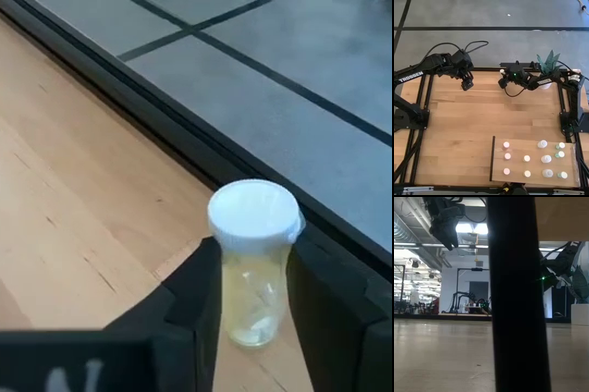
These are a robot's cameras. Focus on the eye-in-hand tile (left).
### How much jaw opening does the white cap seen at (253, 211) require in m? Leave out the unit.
0.027

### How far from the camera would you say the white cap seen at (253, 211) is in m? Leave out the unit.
0.104

